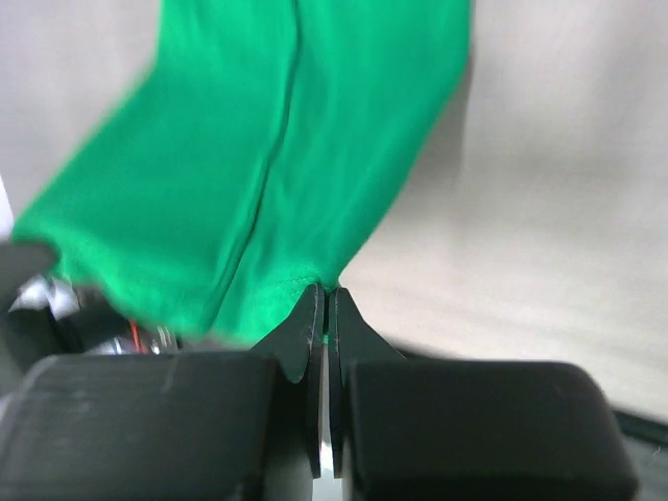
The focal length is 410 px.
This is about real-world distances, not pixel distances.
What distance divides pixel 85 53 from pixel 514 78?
0.38m

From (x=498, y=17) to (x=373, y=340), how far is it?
0.586 ft

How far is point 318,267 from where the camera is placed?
16.3cm

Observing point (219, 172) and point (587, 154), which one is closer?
point (587, 154)

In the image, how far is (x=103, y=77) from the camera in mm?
368

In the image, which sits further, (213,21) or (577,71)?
(213,21)

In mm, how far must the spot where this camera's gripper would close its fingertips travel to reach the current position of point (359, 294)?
142

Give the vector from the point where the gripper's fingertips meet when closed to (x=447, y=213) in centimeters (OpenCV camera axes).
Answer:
(6.7, -3.9, 8.7)

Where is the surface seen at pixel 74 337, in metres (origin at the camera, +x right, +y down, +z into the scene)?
(-0.261, 0.088, 0.404)

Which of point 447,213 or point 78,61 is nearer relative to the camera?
point 447,213

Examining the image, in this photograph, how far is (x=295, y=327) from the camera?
0.341ft

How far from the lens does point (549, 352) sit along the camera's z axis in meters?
0.23

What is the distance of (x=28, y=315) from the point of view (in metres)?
0.38

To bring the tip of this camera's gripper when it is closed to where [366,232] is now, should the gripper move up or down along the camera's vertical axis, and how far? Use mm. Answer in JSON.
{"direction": "up", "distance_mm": 27}

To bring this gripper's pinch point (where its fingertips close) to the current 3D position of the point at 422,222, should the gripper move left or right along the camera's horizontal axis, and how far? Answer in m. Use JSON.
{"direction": "right", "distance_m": 0.055}

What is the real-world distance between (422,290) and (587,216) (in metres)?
0.10

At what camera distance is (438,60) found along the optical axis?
8.20 inches

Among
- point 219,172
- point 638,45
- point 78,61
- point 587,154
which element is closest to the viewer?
point 638,45

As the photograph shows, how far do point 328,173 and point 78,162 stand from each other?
144mm

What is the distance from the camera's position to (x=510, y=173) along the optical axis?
21.2 cm

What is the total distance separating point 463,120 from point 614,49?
0.07 meters

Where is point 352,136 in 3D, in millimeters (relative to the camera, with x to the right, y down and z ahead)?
(10, -67, 240)

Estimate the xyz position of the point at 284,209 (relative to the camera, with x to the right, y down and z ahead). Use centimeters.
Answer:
(-3.1, -2.5, 25.1)

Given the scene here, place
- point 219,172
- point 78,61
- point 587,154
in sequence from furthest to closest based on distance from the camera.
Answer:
point 78,61, point 219,172, point 587,154

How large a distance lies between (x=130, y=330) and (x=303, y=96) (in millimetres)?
341

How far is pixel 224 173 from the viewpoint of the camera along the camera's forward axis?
255mm

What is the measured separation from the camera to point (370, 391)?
0.03 m
